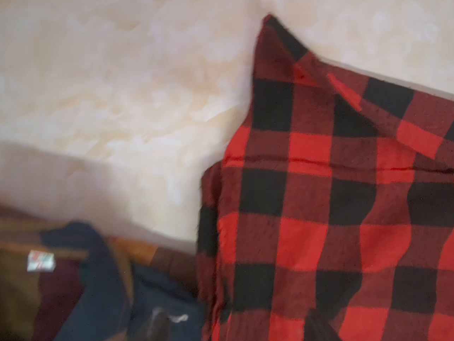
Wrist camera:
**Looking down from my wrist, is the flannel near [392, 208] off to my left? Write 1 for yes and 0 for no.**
0

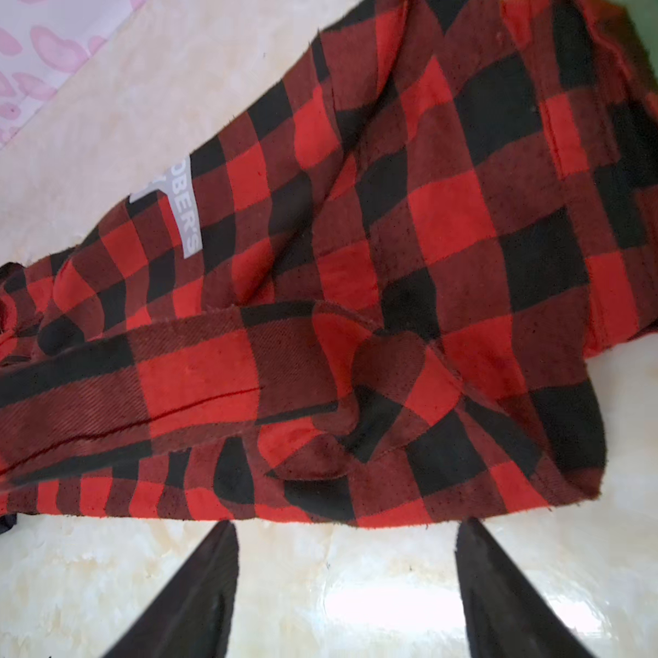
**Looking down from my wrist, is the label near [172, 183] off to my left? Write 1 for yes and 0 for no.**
1

